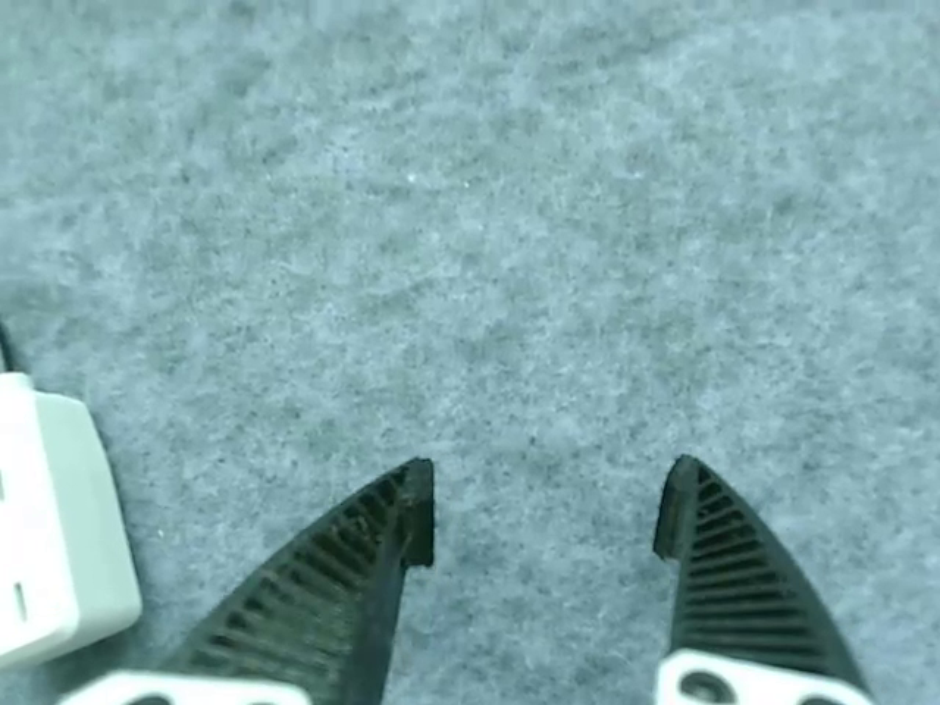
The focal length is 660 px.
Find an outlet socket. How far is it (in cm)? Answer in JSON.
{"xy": [44, 516], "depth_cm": 12.0}
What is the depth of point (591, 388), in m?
0.136
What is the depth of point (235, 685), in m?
0.074
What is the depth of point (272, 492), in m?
0.138
